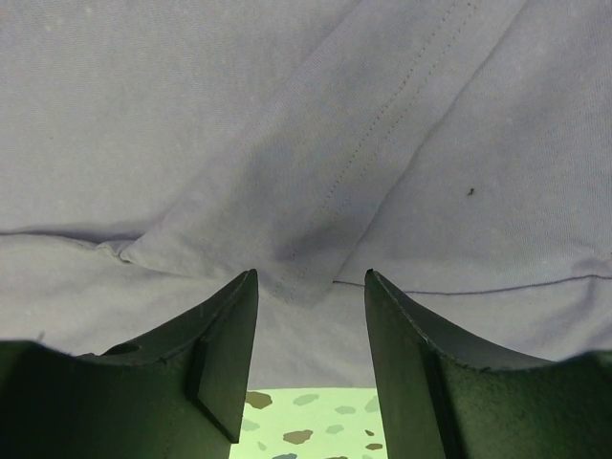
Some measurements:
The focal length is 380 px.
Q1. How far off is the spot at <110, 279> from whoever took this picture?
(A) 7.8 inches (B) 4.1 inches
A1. A

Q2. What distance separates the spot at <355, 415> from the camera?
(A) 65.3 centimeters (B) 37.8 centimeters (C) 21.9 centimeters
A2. C

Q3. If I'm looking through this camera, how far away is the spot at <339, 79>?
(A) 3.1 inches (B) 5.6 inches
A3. B

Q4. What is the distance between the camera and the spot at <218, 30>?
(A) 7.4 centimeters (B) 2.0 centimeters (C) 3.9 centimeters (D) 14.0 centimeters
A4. D

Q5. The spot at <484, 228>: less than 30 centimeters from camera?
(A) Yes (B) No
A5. A

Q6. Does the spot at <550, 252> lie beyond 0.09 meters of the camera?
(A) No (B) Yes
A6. B

